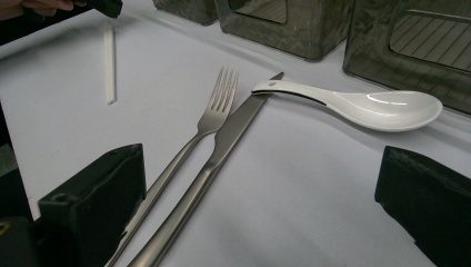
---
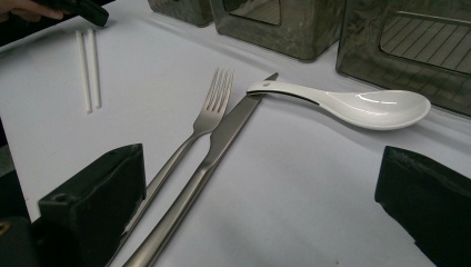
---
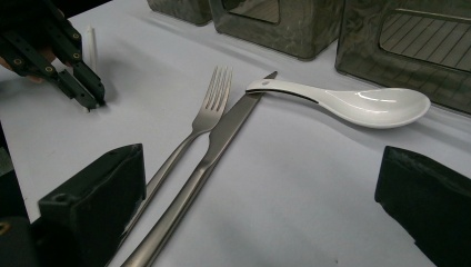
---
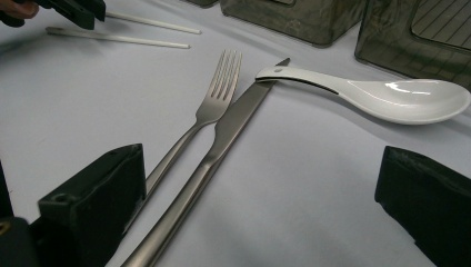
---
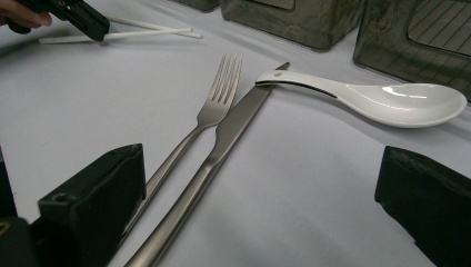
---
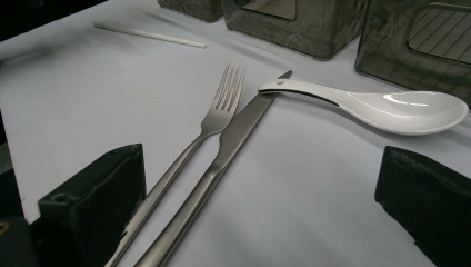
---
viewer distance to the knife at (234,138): 17.8 centimetres
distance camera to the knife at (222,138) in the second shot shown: 19.1 centimetres
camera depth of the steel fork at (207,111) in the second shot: 21.7 centimetres
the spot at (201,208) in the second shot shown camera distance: 15.8 centimetres
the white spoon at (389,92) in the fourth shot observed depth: 15.9 centimetres
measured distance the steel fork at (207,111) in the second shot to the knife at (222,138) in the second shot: 3.8 centimetres
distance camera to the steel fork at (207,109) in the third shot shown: 21.8 centimetres
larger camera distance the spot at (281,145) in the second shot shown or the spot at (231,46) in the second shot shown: The spot at (231,46) in the second shot shown
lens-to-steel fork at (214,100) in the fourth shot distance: 19.5 centimetres
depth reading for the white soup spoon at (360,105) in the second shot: 18.0 centimetres
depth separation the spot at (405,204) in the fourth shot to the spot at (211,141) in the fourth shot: 9.5 centimetres
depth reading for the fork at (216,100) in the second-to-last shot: 20.0 centimetres
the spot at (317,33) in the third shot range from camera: 22.5 centimetres
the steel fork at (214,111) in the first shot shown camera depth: 21.3 centimetres
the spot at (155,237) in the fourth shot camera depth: 13.2 centimetres
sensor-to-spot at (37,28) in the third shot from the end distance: 37.7 centimetres
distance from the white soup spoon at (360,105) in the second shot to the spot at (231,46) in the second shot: 17.2 centimetres
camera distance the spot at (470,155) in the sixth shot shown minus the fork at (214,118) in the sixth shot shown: -5.7 centimetres
